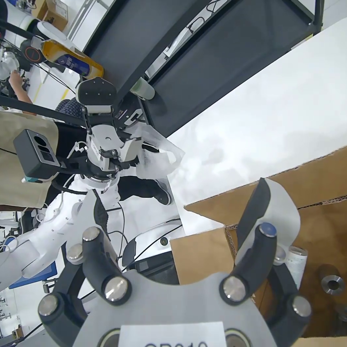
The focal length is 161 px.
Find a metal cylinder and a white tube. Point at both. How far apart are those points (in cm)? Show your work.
Metal cylinder: pixel (331, 283), depth ≈ 28.4 cm
White tube: pixel (297, 261), depth ≈ 30.4 cm
Offset in the image plane ≈ 6.7 cm
Depth offset = 30.4 − 28.4 = 2.0 cm
Total distance = √(offset in the image plane² + depth offset²) = √(6.7² + 2.0²) = 7.0 cm
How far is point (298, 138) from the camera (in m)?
0.354
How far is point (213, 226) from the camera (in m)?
0.455
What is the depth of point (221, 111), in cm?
45.0
